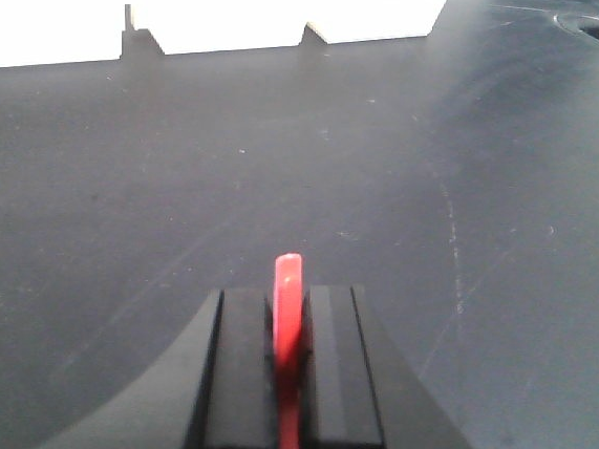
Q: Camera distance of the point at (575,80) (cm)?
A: roughly 52.1 cm
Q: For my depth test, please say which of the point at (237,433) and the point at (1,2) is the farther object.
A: the point at (1,2)
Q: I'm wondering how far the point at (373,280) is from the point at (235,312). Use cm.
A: roughly 18.4 cm
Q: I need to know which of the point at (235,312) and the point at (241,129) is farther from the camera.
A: the point at (241,129)
